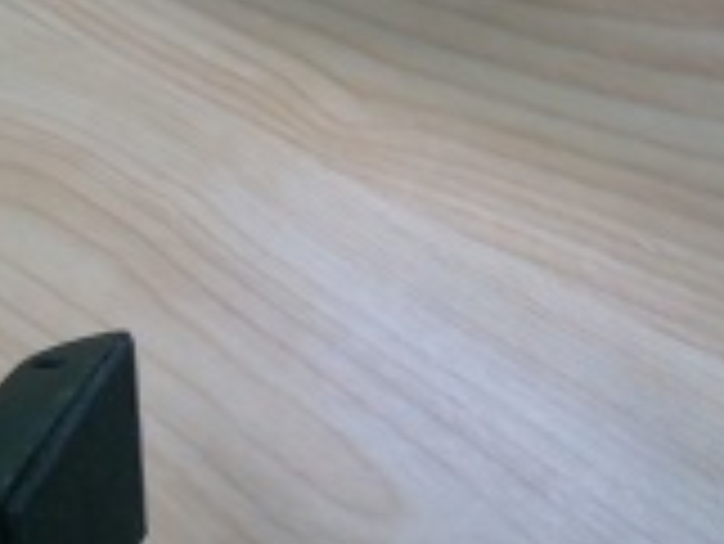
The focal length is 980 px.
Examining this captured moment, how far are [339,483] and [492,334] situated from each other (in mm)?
34

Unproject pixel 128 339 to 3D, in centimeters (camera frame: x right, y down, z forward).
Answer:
(-2.4, 0.7, 9.9)

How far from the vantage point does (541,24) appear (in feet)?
0.649

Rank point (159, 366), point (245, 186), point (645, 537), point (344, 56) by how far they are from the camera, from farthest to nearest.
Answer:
point (344, 56) > point (245, 186) > point (159, 366) > point (645, 537)

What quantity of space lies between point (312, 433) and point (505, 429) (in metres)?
0.028

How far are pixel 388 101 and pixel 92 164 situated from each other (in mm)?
57

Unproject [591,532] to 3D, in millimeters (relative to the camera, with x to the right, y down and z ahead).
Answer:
(30, 35, 127)

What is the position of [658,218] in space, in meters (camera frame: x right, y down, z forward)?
(0.049, -0.009, 0.162)

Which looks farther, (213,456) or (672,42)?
(672,42)

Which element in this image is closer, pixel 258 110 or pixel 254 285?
pixel 254 285

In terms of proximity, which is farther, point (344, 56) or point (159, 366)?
point (344, 56)

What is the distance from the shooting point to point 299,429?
14.3cm

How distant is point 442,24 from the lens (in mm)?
201

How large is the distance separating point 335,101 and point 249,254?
0.040 meters

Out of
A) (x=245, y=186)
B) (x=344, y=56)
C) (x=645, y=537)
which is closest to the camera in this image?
(x=645, y=537)

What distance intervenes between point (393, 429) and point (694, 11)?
0.359ft

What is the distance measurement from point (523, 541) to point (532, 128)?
0.266 ft

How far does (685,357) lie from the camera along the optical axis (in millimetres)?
144

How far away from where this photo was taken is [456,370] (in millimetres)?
146

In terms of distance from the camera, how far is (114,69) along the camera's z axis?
0.669ft

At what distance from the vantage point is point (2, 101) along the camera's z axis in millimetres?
202

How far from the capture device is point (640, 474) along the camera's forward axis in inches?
5.19

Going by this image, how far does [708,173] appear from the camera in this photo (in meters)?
0.167
